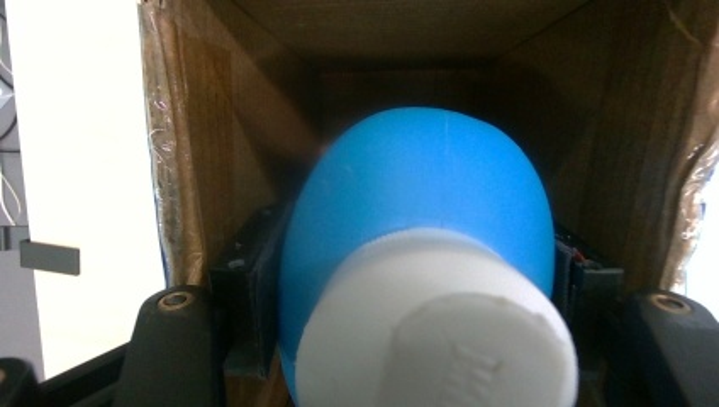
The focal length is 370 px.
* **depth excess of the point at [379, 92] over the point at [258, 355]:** 15 centimetres
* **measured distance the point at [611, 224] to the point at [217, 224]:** 8 centimetres
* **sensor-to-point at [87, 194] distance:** 25 centimetres
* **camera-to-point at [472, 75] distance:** 21 centimetres
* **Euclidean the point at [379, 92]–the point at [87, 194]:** 21 centimetres
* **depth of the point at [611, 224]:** 7 centimetres
